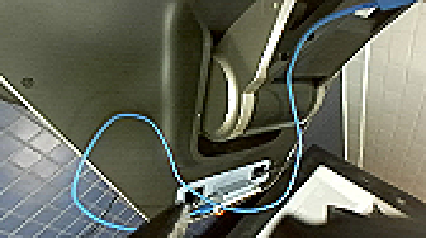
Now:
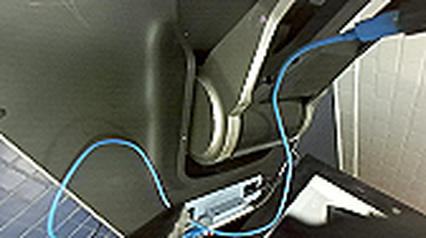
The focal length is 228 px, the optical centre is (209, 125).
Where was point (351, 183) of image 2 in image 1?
[355, 173]
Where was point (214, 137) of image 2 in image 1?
[227, 115]
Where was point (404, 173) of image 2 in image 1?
[410, 166]
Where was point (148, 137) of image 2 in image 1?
[163, 114]
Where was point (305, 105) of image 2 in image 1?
[317, 87]
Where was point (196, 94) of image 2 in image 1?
[211, 71]
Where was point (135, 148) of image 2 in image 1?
[150, 123]
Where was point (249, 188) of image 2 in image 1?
[258, 170]
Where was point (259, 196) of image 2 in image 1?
[267, 178]
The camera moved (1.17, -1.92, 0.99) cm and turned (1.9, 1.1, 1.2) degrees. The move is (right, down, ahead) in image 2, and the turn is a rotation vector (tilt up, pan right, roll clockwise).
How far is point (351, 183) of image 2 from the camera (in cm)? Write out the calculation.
Same point in image 1: (355, 173)
Lens distortion: small
With the camera's turn undone = (355, 173) rotated by (-1.9, -1.1, -1.2) degrees = (351, 177)
Parallax in y = 177 − 183 = -6 px, too small to triangulate
Depth by eye ≈ 87.6 cm
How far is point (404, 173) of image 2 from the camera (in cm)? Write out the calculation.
Same point in image 1: (410, 166)
Lens distortion: small
With the camera's turn undone = (410, 166) rotated by (-1.9, -1.1, -1.2) degrees = (404, 169)
Parallax in y = 169 − 173 = -4 px, too small to triangulate
Depth by eye ≈ 134.8 cm
